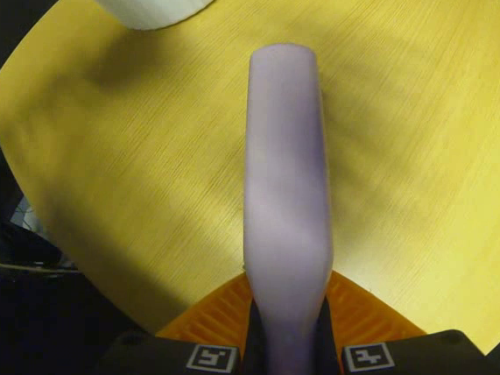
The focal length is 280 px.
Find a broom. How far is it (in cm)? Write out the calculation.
Position in the image: (285, 191)
Endpoints: (244, 257), (332, 257)
Size in the image = 332 - 244 = 88 px
Physical size: about 3.2 cm
Distance from the camera = focal length * physical size / size in the image = 280 * 3.2 / 88 = 10.2 cm
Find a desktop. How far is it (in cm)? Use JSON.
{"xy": [439, 173], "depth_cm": 19.5}
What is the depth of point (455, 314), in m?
0.181
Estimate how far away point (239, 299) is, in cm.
10.3
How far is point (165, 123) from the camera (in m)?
0.219
